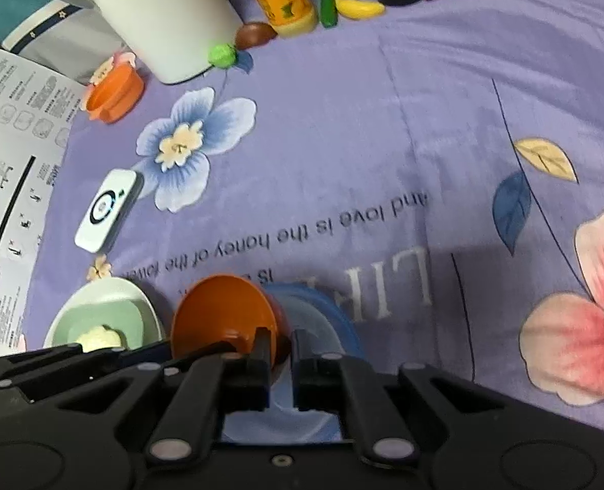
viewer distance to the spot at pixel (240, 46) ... 421 millimeters
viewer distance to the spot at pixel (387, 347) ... 224 millimeters
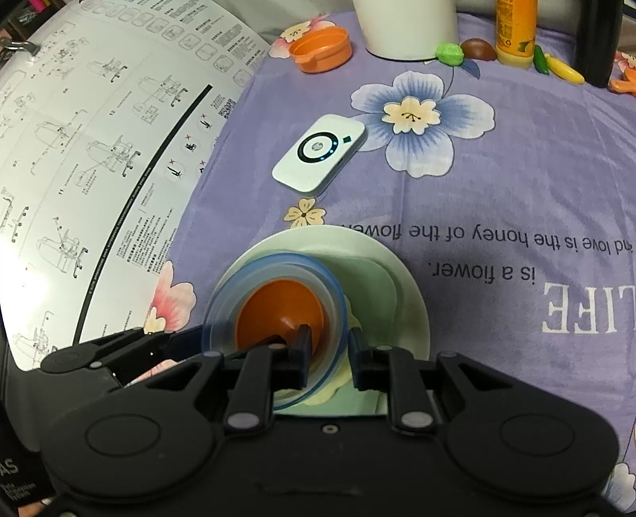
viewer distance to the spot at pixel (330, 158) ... 272 millimeters
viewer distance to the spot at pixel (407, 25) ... 274 millimeters
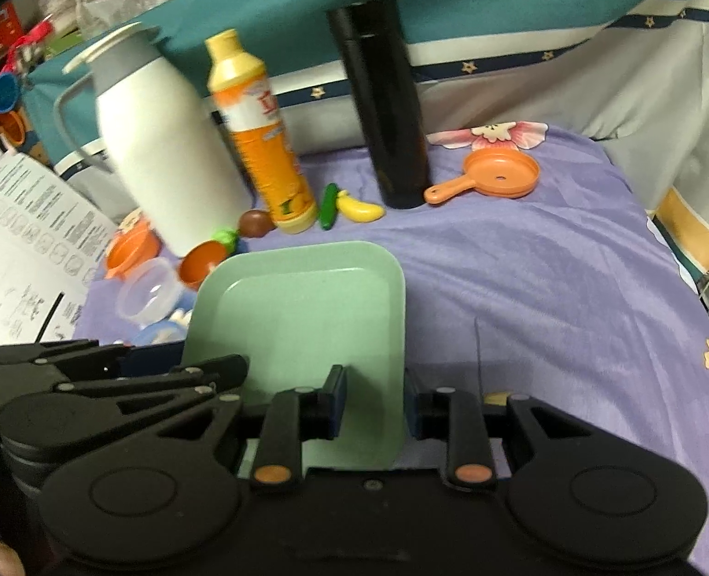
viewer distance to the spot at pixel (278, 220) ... 383 millimeters
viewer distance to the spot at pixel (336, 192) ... 409 millimeters
